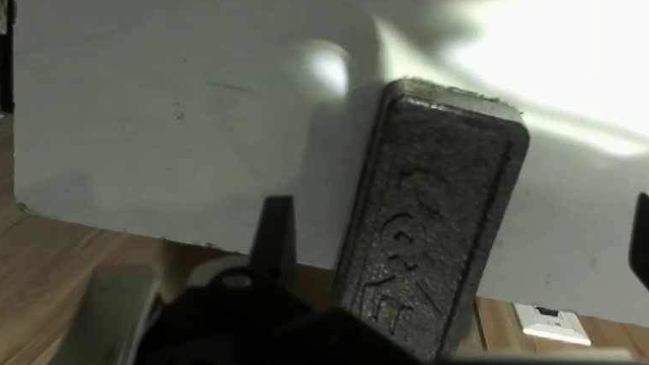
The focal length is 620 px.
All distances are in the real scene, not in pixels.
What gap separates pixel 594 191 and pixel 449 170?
0.226ft

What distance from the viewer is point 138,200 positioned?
0.882ft

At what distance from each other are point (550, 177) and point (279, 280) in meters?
0.160

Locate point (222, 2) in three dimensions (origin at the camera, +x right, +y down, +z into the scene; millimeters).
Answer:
(-39, -69, 239)

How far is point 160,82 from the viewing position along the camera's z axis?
252 millimetres

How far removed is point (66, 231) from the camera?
2.889ft

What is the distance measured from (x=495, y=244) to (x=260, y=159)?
0.339ft

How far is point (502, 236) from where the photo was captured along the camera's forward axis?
255 millimetres

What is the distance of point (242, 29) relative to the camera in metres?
0.241

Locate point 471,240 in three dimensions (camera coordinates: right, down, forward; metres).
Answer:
(0.054, 0.021, 0.229)

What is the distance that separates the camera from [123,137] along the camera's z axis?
0.261 meters

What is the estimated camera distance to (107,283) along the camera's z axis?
0.358ft

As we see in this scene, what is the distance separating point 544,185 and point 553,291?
0.048 metres

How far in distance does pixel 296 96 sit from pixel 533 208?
0.348 feet

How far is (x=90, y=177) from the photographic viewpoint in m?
0.269

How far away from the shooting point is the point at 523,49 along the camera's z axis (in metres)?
0.230

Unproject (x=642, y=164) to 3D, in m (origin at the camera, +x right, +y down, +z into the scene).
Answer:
(0.126, -0.007, 0.240)

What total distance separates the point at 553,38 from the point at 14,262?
0.734m
